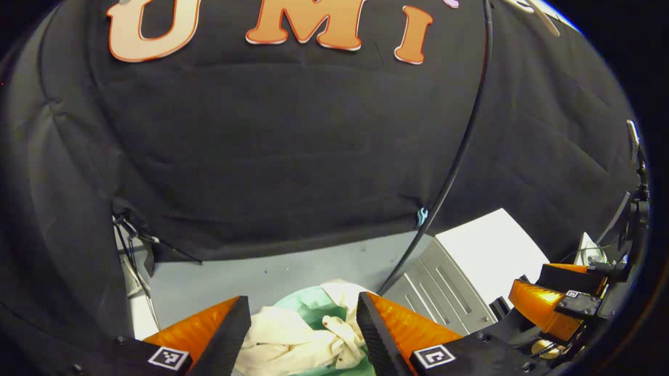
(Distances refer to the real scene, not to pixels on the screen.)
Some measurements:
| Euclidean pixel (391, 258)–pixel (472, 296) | 26.9 in |
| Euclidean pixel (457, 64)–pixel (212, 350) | 39.5 in |
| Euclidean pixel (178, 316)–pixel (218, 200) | 24.2 in |
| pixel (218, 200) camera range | 33.1 in |
